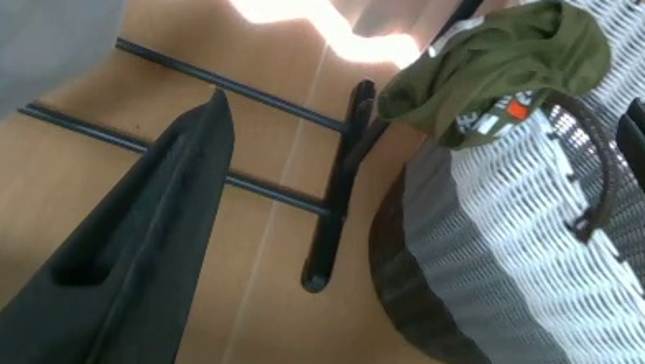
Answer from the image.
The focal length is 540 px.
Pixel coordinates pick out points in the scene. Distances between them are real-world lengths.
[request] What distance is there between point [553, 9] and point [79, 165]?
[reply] 62.1 centimetres
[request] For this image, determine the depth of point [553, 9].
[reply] 41.0 centimetres
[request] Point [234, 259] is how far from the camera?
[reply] 77.4 centimetres
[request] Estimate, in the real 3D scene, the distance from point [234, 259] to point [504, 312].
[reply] 37.5 centimetres
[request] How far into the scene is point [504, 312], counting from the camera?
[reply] 59.3 centimetres
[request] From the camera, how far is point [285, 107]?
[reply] 85.3 centimetres
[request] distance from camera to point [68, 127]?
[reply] 74.8 centimetres
